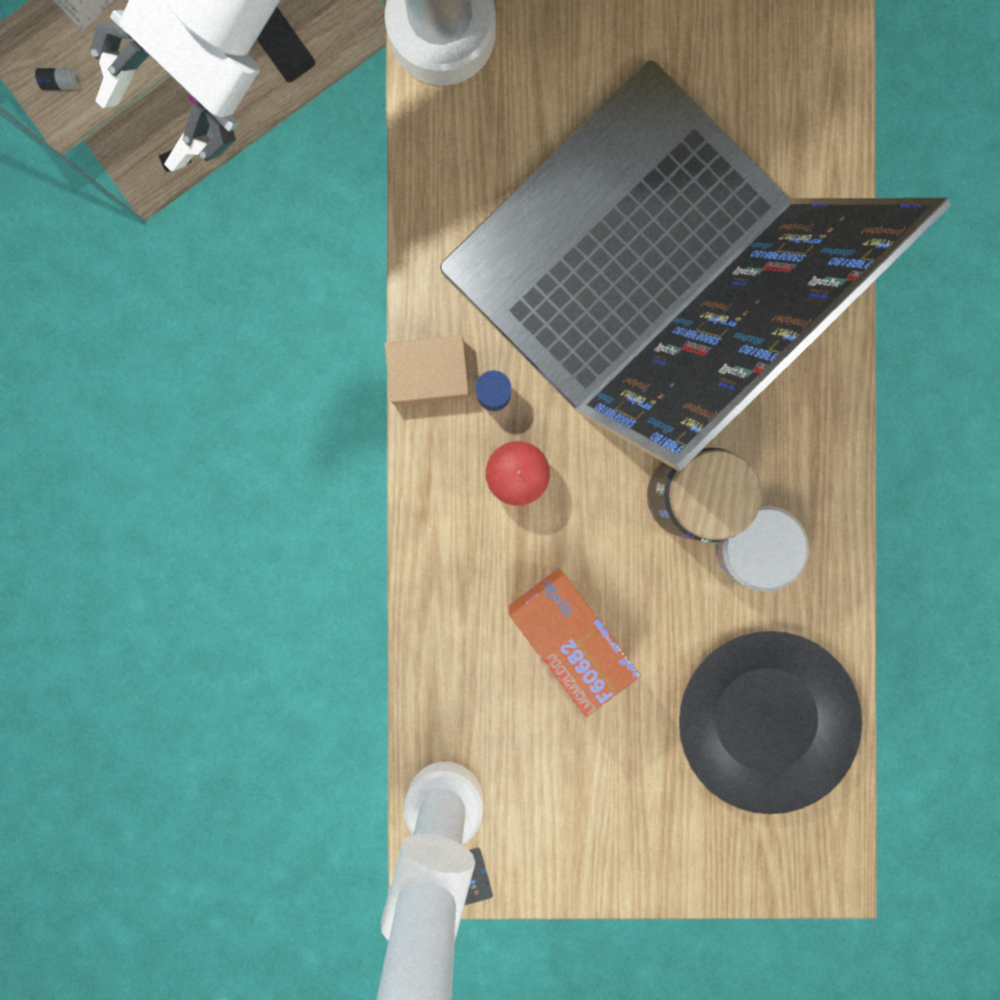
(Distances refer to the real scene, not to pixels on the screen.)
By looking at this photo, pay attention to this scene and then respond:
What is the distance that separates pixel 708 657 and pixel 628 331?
1.113 feet

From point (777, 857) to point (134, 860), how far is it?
4.641 ft

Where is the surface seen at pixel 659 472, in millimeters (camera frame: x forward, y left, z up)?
(745, -156, 27)

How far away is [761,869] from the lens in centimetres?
78.4

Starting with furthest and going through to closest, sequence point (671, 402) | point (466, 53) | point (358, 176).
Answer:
point (358, 176)
point (466, 53)
point (671, 402)

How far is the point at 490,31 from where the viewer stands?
0.75 metres

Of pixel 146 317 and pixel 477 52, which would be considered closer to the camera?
pixel 477 52

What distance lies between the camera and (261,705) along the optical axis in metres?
1.62

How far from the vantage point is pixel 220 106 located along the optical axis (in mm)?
545

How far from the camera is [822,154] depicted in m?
0.78

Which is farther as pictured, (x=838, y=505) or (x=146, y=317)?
(x=146, y=317)

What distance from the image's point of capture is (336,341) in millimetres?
1623

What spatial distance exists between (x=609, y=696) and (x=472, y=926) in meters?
1.18

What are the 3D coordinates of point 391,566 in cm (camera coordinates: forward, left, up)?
(78.4, 11.2, -6.8)

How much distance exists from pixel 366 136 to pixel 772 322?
126.5 centimetres

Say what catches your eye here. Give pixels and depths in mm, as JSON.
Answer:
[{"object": "can", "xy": [765, 551], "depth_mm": 748}, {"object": "jar", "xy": [705, 496], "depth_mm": 676}]

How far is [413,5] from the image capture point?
700 mm

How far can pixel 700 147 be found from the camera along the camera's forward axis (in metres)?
0.77
